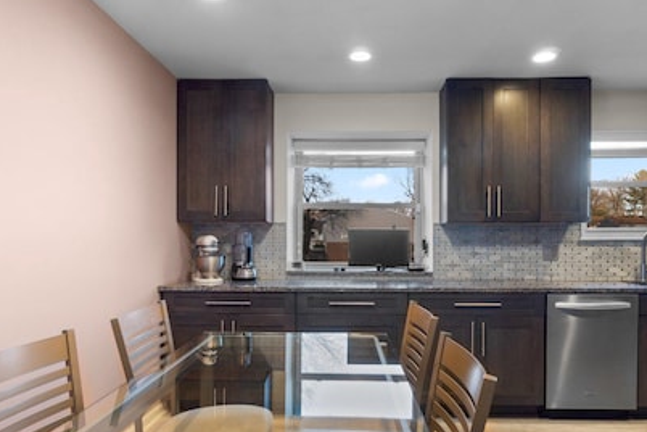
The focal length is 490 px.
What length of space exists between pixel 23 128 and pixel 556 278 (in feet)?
12.0

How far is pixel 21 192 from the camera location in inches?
83.6

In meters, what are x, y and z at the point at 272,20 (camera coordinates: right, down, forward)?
(-0.27, -1.09, 2.87)

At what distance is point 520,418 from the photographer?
3.25 metres

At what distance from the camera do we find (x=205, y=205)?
383 cm

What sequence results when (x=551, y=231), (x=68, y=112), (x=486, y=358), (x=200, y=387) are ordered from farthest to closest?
(x=551, y=231)
(x=486, y=358)
(x=68, y=112)
(x=200, y=387)

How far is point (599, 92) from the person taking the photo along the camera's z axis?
3.92m

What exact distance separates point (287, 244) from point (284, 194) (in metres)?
0.42

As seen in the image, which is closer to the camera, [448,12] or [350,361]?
[350,361]

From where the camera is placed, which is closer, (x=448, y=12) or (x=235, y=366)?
(x=235, y=366)

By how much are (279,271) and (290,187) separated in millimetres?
715

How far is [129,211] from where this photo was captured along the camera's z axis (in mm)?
3082

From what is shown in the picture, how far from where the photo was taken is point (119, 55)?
3.03 metres

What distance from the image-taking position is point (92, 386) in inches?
102

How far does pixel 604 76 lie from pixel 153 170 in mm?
3344

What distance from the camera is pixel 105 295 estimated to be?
274 cm

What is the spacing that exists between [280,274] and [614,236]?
2.75 meters

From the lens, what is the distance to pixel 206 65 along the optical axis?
3.61 m

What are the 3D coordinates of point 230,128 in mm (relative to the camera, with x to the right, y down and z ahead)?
(-695, -658, 3865)

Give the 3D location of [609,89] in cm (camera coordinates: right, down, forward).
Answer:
(232, -101, 390)

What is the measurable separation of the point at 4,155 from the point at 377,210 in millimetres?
2784

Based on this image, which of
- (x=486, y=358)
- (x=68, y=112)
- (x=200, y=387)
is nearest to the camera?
(x=200, y=387)

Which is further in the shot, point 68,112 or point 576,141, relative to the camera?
point 576,141
